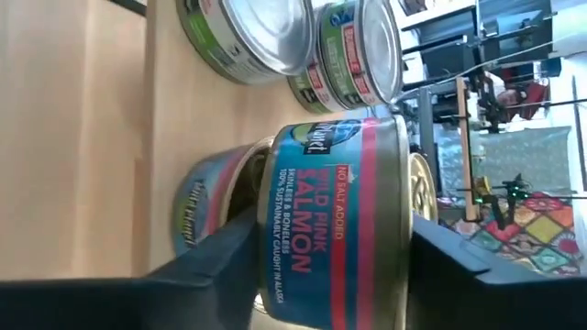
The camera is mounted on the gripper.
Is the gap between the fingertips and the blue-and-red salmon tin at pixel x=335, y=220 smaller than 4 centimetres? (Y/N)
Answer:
Y.
